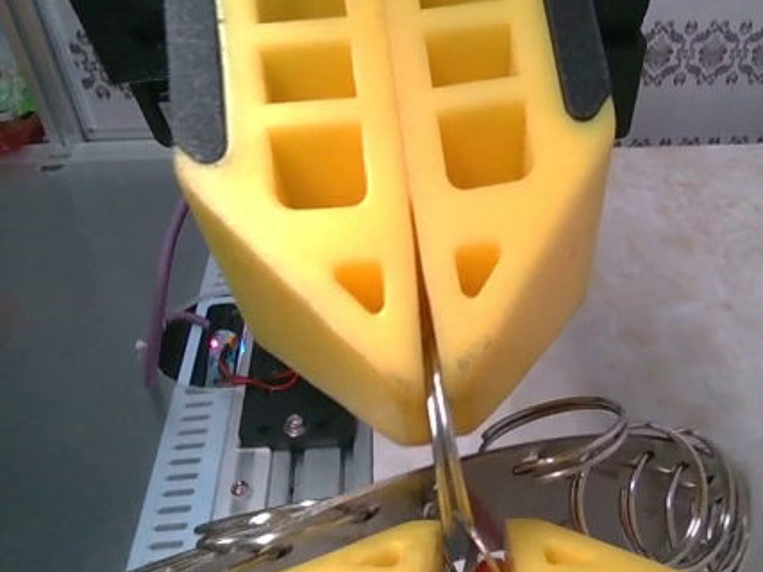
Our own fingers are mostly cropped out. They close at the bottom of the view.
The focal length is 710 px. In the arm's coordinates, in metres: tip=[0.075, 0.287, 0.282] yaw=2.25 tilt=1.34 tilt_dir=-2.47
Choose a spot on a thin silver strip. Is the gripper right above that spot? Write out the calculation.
Thin silver strip: pixel (436, 440)
Going straight down, the gripper lands at: (476, 553)
Offset right in the picture ≈ -0.006 m
Offset up in the picture ≈ 0.001 m
Picture right, in the arm's axes = (cos(yaw), sin(yaw)) = (cos(2.25), sin(2.25)) = (-0.628, 0.778)
Picture up, in the arm's axes = (-sin(yaw), cos(yaw)) = (-0.778, -0.628)
Move = offset right × picture right + offset up × picture up = -0.006 × (-0.628, 0.778) + 0.001 × (-0.778, -0.628) = (0.003, -0.005) m
New position = tip + move = (0.075, 0.287) + (0.003, -0.005) = (0.078, 0.282) m
Length of the move = √(0.003² + (-0.005)²) = 0.006 m
Lined up (within 0.02 m)? 0.006 < 0.02, so yes
